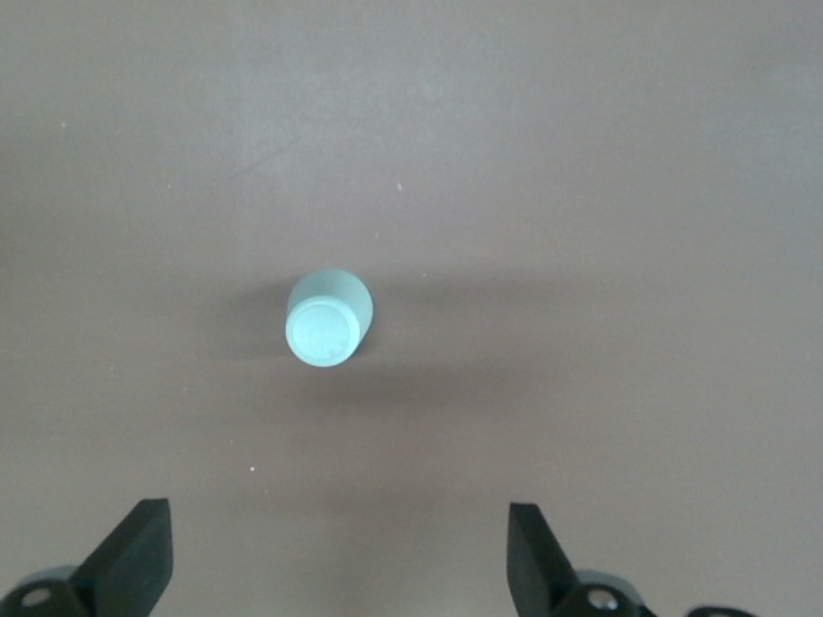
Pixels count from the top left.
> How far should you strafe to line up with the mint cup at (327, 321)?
left: 2.9 cm
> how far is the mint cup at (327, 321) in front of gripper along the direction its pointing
27.3 cm
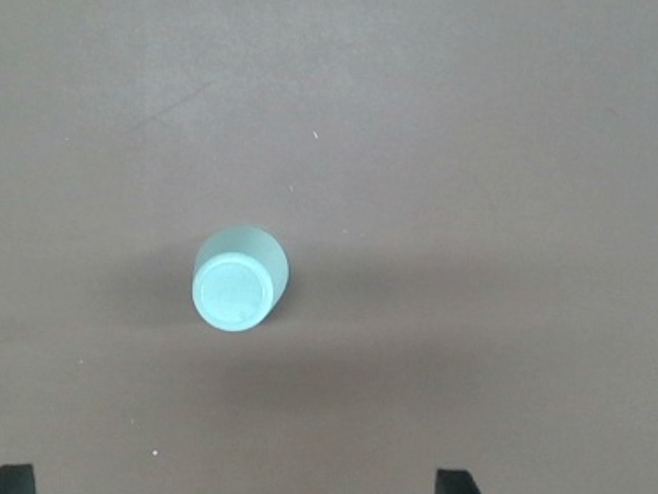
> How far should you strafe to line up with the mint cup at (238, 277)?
left: 2.0 cm
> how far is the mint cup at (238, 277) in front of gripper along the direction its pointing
30.6 cm
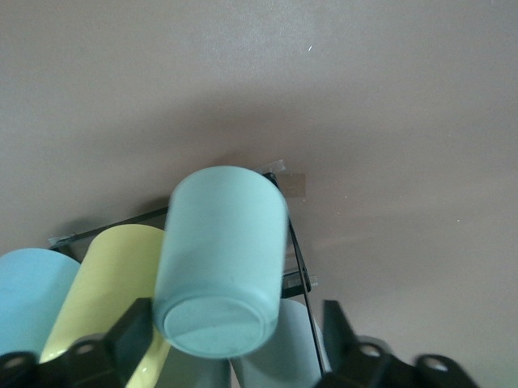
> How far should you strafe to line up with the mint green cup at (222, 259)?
left: 0.6 cm
